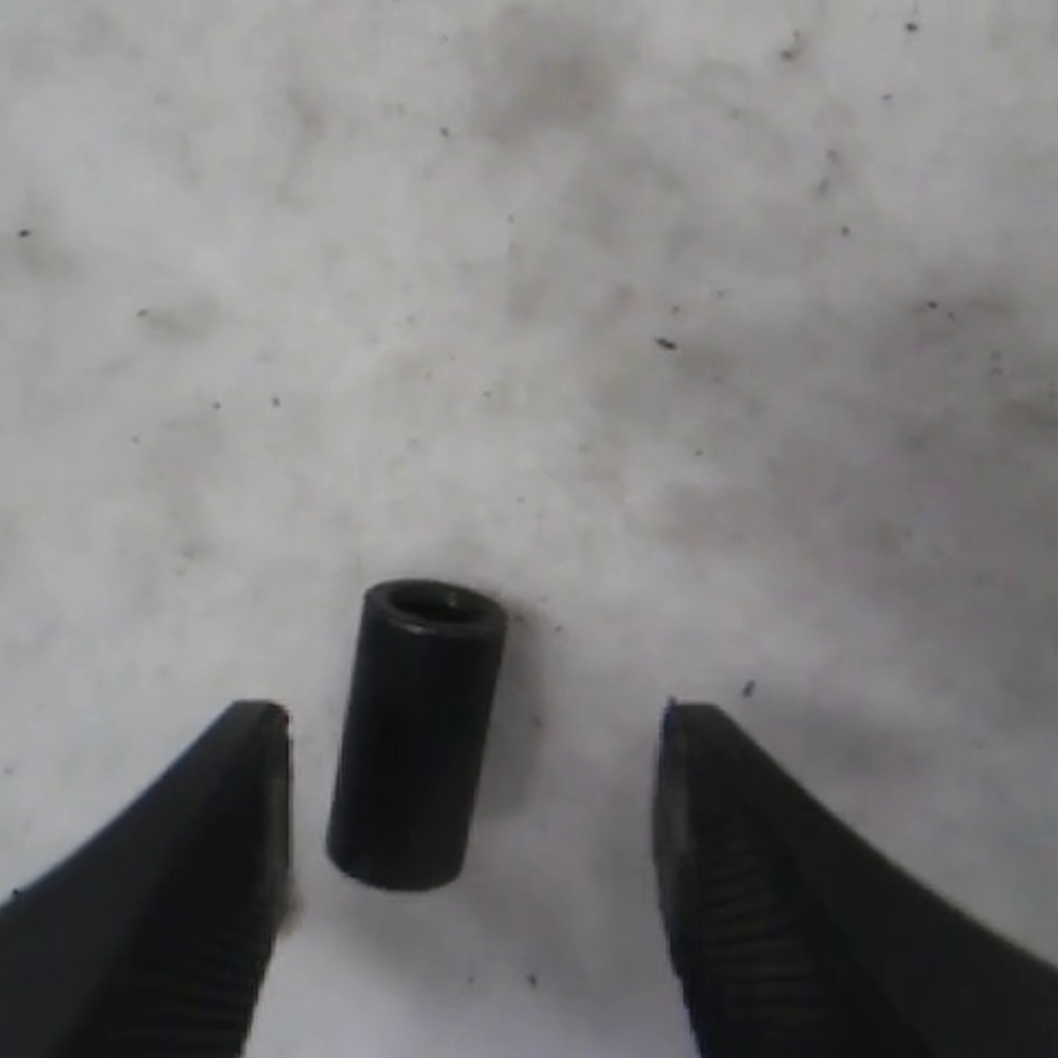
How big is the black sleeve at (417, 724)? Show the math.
True size ≈ 3.8 cm
Endpoints: (389, 890), (441, 583)
Apparent size = √((441 - 389)² + (890 - 583)²) = 311 px
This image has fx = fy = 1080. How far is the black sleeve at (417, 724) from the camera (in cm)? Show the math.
Distance = focal length × true size / apparent size = 1080 × 3.8 / 311 = 13.2 cm
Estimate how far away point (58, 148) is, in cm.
13.7
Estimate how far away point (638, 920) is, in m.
0.14
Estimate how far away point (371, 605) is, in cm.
13.0
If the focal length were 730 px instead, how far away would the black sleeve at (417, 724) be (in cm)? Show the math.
Distance = focal length × true size / apparent size = 730 × 3.8 / 311 = 8.9 cm
